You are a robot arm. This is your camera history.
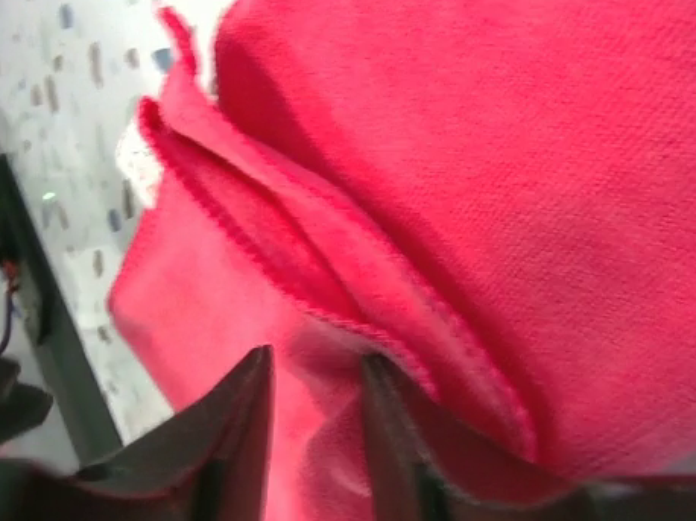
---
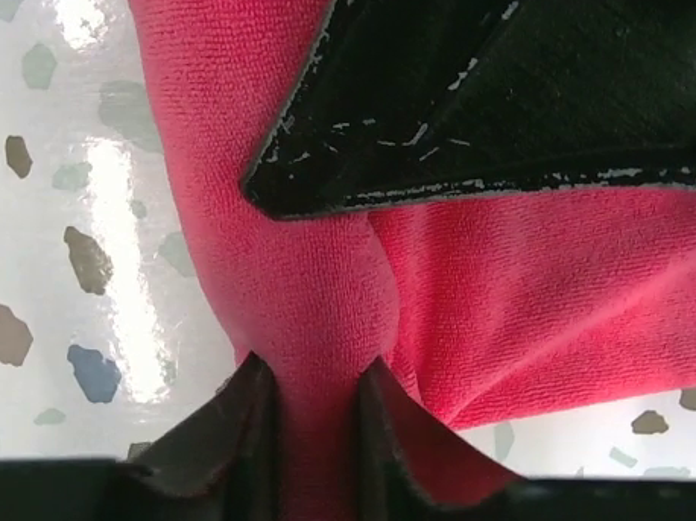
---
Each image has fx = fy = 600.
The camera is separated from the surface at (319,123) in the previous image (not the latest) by 137 millimeters.
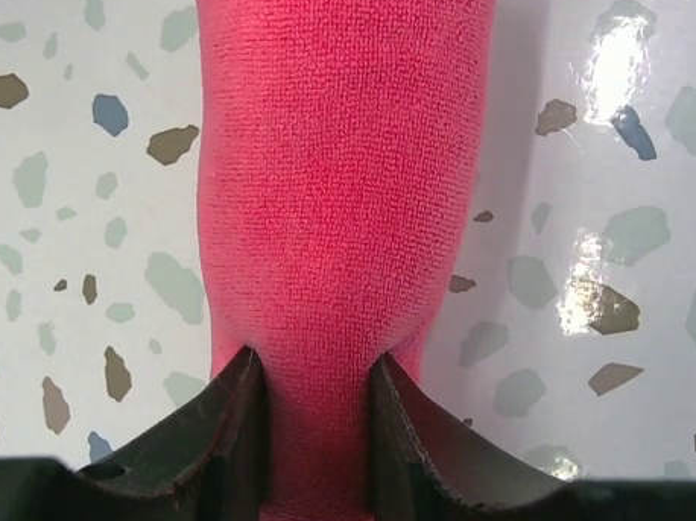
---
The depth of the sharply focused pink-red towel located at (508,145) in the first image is 106 millimeters.
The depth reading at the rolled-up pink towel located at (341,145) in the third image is 118 millimeters.
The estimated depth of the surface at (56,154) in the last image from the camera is 205 millimeters.
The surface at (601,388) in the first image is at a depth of 101 millimeters.
